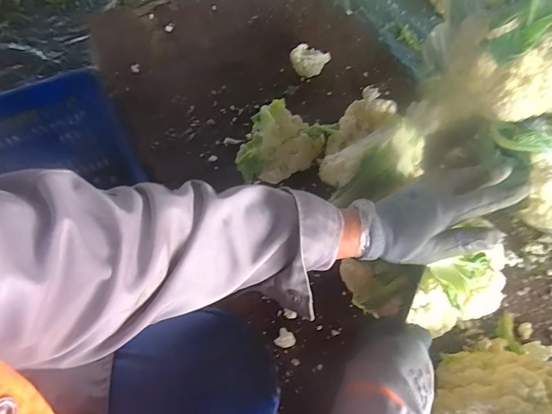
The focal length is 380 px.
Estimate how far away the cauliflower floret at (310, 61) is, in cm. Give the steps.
Opposite edges: (289, 53), (325, 65)
True span ≈ 6.7 cm
Span in the image = √((325 - 289)² + (65 - 53)²) = 38 px
Distance = focal length · true span / span in the image = 380 · 6.7 / 38 = 67.0 cm
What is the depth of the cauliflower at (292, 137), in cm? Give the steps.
Opposite edges: (284, 99), (247, 181)
True span ≈ 13.9 cm
Span in the image = √((284 - 247)² + (181 - 99)²) = 90 px
Distance = focal length · true span / span in the image = 380 · 13.9 / 90 = 58.7 cm
